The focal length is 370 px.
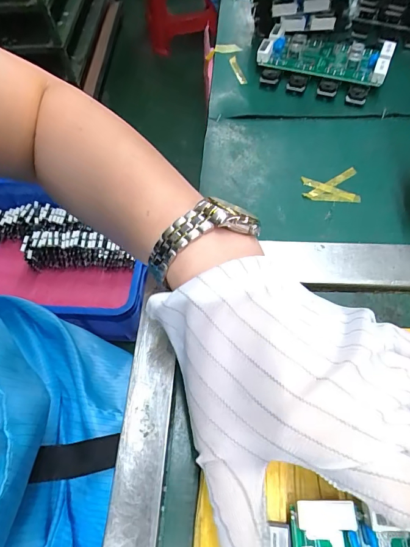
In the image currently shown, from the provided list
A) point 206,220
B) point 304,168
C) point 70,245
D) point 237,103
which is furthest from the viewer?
point 70,245

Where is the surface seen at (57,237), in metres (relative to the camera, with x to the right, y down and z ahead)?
(-0.435, -0.107, 1.093)

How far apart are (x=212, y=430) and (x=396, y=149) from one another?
0.816ft

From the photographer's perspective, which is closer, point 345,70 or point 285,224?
point 285,224

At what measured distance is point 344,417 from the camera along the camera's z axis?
0.13 meters

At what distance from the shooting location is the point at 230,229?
0.18m

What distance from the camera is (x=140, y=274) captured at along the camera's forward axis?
0.91 m

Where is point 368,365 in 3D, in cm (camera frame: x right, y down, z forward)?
(6.3, 3.5, 14.3)

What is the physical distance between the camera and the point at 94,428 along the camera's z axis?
31.5 cm

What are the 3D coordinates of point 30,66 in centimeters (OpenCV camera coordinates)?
(-12.0, -14.2, 25.5)

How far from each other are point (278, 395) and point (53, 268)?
43.97 inches

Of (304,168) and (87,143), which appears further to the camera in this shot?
(304,168)

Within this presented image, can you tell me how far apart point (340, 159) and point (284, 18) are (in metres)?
0.18

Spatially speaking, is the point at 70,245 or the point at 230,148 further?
the point at 70,245

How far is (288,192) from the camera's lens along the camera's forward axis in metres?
0.27

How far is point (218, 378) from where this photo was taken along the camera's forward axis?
150mm

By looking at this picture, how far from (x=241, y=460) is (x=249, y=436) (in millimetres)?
10

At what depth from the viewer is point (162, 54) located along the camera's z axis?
2.29 metres

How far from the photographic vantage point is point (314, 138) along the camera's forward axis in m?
0.29

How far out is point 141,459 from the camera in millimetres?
186

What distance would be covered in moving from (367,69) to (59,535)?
45.0 centimetres

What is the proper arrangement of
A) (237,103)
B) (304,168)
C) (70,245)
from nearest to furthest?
1. (304,168)
2. (237,103)
3. (70,245)

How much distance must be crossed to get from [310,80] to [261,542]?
33.4 cm
